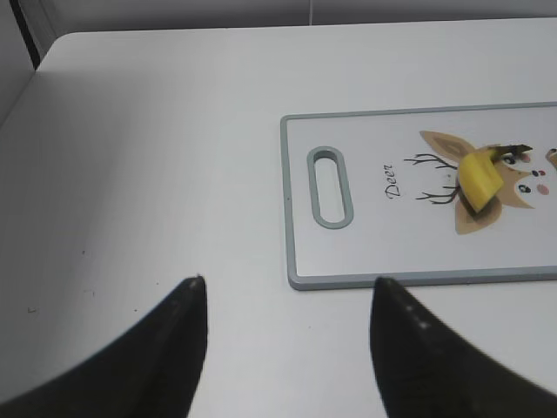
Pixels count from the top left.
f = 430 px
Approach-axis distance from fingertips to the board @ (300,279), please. 225mm
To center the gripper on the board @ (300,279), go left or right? Right
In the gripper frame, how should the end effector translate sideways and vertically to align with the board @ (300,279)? 13mm right, then 129mm down
